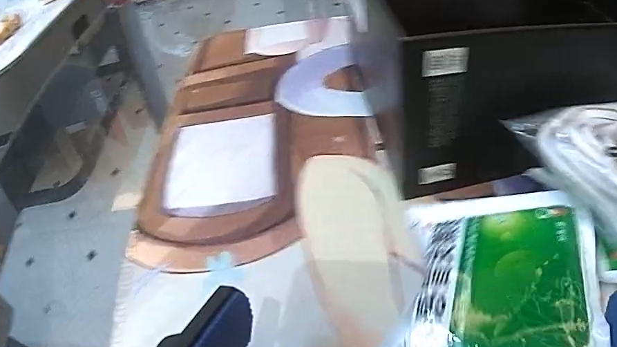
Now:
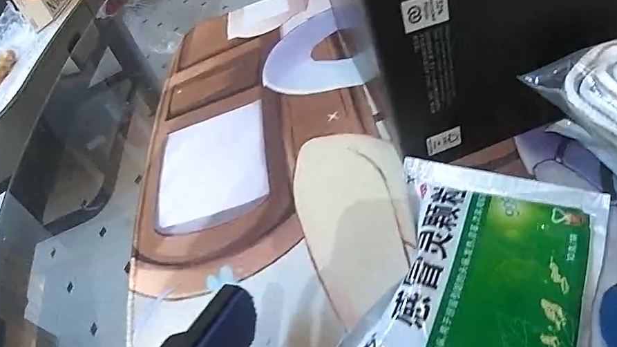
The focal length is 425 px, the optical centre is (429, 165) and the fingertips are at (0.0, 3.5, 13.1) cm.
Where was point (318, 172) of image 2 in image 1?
[320, 185]
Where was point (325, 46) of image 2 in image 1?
[337, 77]
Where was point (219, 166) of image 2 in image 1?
[227, 165]
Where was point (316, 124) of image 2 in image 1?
[321, 144]
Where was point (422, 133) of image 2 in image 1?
[418, 164]
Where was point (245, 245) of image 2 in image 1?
[246, 236]
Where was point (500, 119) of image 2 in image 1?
[485, 161]
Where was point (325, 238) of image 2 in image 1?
[321, 242]
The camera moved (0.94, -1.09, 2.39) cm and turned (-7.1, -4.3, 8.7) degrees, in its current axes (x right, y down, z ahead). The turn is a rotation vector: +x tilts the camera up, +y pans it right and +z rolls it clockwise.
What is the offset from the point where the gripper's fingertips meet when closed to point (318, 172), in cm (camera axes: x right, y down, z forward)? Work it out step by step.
Same point in image 1: (320, 185)
Lens distortion: small
Without the rotation = (320, 185) rotated by (7.1, 4.3, -8.7) degrees = (354, 146)
Disparity in x = 354 - 318 = 36 px
Pixels from centre = 354 - 429 = -75 px
Depth = (focal length · move right - pixels from centre · move ahead) / disparity = (425 · 0.94 - (-75) · 2.39) / 36 = (399.5 - (-179.25)) / 36 = 578.75 / 36 = 16.1 cm
Right of the camera = (x - centre x) · depth / focal length = (318 - 429) · 16.1 / 425 = -4.2 cm
Down from the camera = (y - centre y) · depth / focal length = (172 - 165) · 16.1 / 425 = 0.3 cm
Offset = (right, down, depth) - fingertips = (-4.2, 0.3, 16.1) - (0.0, 3.5, 13.1) = (-4.2, -3.2, 3.0) cm
Between the fingers? no
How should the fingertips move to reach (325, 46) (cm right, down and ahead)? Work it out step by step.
Same point in image 1: (337, 77)
Lens distortion: small
Without the rotation = (337, 77) rotated by (7.1, 4.3, -8.7) degrees = (351, 35)
Disparity in x = 351 - 325 = 26 px
Pixels from centre = 351 - 429 = -78 px
Depth = (focal length · move right - pixels from centre · move ahead) / disparity = (425 · 0.94 - (-78) · 2.39) / 26 = (399.5 - (-186.42)) / 26 = 585.92 / 26 = 22.5 cm
Right of the camera ≈ -5.8 cm
Down from the camera ≈ -6.6 cm
Offset = (right, down, depth) - fingertips = (-5.8, -6.6, 22.5) - (0.0, 3.5, 13.1) = (-5.8, -10.1, 9.4) cm
Between the fingers? no
